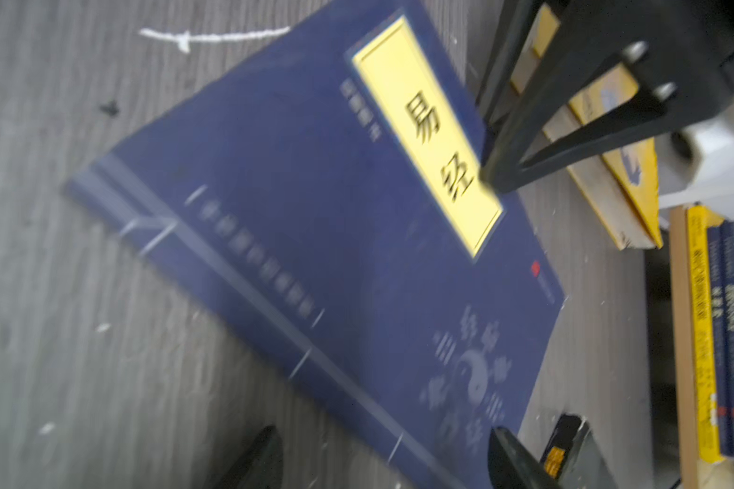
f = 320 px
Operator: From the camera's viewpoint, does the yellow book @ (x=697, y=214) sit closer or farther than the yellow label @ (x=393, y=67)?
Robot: farther
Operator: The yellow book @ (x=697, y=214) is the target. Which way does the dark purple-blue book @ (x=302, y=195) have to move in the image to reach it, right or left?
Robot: right
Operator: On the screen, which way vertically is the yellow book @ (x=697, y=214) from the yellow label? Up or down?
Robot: down
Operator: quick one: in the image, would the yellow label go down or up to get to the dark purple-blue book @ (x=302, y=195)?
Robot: down
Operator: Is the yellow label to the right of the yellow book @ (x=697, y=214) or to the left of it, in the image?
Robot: left
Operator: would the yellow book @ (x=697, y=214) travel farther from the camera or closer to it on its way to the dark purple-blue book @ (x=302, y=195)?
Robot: closer
